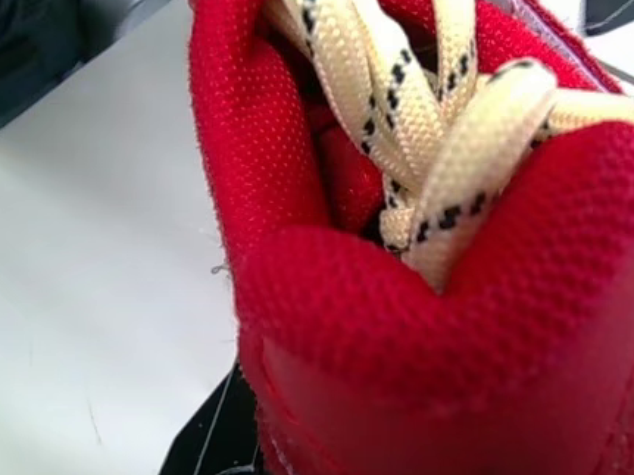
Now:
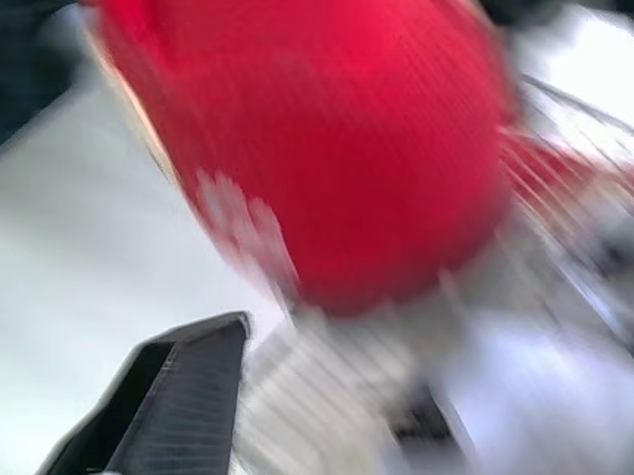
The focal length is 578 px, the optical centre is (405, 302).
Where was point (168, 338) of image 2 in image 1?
on the gripper
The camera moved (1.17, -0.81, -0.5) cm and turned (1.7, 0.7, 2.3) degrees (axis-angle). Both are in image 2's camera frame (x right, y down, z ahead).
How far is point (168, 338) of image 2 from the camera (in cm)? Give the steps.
Match in image 1: it moves with the camera, so can't triangulate
Depth ≈ 8.0 cm
